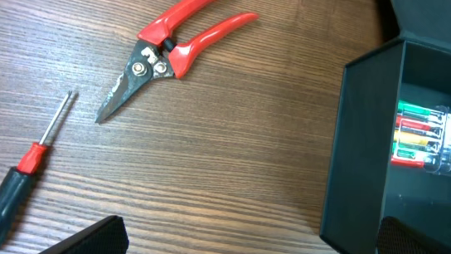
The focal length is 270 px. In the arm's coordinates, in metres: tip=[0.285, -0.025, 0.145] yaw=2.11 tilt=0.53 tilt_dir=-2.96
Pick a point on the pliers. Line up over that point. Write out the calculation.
Pliers: at (149, 66)
Going straight down, the gripper lands at: (218, 174)
Offset right in the image ≈ -0.062 m
Offset up in the image ≈ 0.095 m
Image right, in the arm's axes = (cos(yaw), sin(yaw)) = (cos(2.11), sin(2.11)) = (-0.513, 0.858)
Image up, in the arm's axes = (-sin(yaw), cos(yaw)) = (-0.858, -0.513)
Move = offset right × image right + offset up × image up = -0.062 × (-0.513, 0.858) + 0.095 × (-0.858, -0.513) = (-0.050, -0.102) m
New position = tip + move = (0.285, -0.025) + (-0.050, -0.102) = (0.235, -0.127) m
Distance to move = √((-0.050)² + (-0.102)²) = 0.114 m
Lined up to begin with (within 0.02 m)? 0.114 ≥ 0.02, so no
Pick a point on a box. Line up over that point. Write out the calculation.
Box: at (446, 65)
Going straight down, the gripper lands at: (218, 174)
Offset right in the image ≈ 0.195 m
Offset up in the image ≈ 0.099 m
Image right, in the arm's axes = (cos(yaw), sin(yaw)) = (cos(2.11), sin(2.11)) = (-0.513, 0.858)
Image up, in the arm's axes = (-sin(yaw), cos(yaw)) = (-0.858, -0.513)
Move = offset right × image right + offset up × image up = 0.195 × (-0.513, 0.858) + 0.099 × (-0.858, -0.513) = (-0.185, 0.117) m
New position = tip + move = (0.285, -0.025) + (-0.185, 0.117) = (0.100, 0.092) m
Distance to move = √((-0.185)² + 0.117²) = 0.219 m
Lined up to begin with (within 0.02 m)? 0.219 ≥ 0.02, so no
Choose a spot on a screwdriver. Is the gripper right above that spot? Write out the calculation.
Screwdriver: at (15, 188)
Going straight down, the gripper lands at: (218, 174)
Offset right in the image ≈ -0.158 m
Offset up in the image ≈ -0.006 m
Image right, in the arm's axes = (cos(yaw), sin(yaw)) = (cos(2.11), sin(2.11)) = (-0.513, 0.858)
Image up, in the arm's axes = (-sin(yaw), cos(yaw)) = (-0.858, -0.513)
Move = offset right × image right + offset up × image up = -0.158 × (-0.513, 0.858) + (-0.006) × (-0.858, -0.513) = (0.086, -0.132) m
New position = tip + move = (0.285, -0.025) + (0.086, -0.132) = (0.371, -0.157) m
Distance to move = √(0.086² + (-0.132)²) = 0.158 m
Lined up (within 0.02 m)? 0.158 ≥ 0.02, so no
